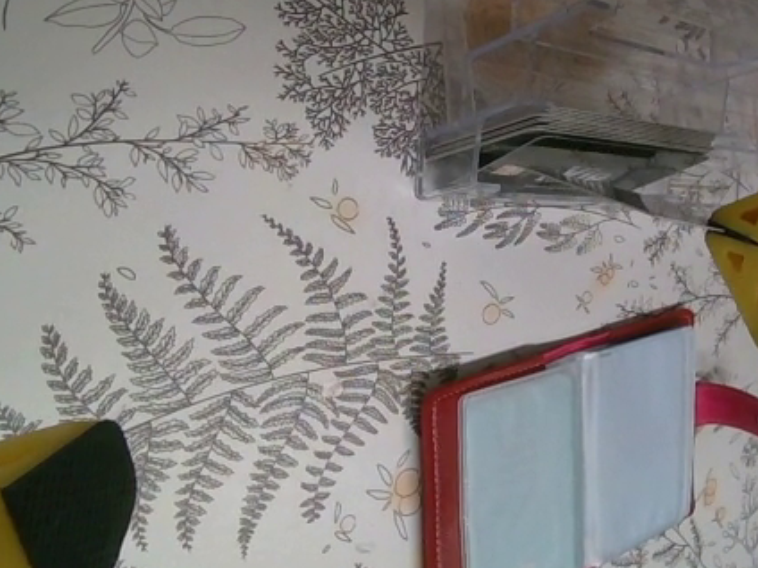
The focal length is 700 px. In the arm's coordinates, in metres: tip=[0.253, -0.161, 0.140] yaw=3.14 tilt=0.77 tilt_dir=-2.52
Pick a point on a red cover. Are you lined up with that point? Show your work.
Red cover: at (721, 404)
Spot straight below the gripper: (184, 311)
Error right in the picture ≈ 0.250 m
Error up in the picture ≈ -0.080 m
Picture right, in the arm's axes = (cos(yaw), sin(yaw)) = (cos(3.14), sin(3.14)) = (-1.000, 0.002)
Picture up, in the arm's axes = (-sin(yaw), cos(yaw)) = (-0.002, -1.000)
Move = error right · picture right + error up · picture up = 0.250 · (-1.000, 0.002) + (-0.080) · (-0.002, -1.000) = (-0.250, 0.081) m
New position = tip + move = (0.253, -0.161) + (-0.250, 0.081) = (0.003, -0.080) m
Distance to move = √((-0.250)² + 0.081²) = 0.263 m
Lined up (within 0.02 m)? 0.263 ≥ 0.02, so no
